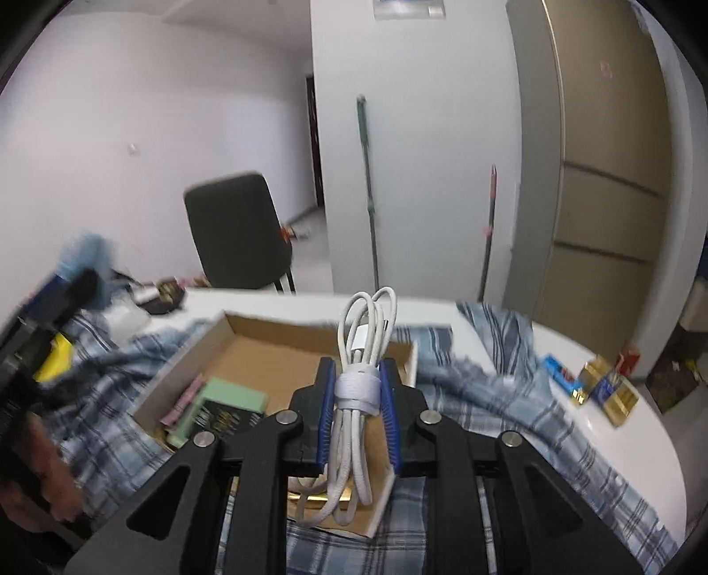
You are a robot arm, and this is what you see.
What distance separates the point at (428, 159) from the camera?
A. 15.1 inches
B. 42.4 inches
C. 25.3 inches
B. 42.4 inches
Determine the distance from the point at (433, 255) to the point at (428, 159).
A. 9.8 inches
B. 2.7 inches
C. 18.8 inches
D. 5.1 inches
C. 18.8 inches
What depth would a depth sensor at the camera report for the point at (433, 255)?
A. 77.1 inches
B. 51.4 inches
B. 51.4 inches
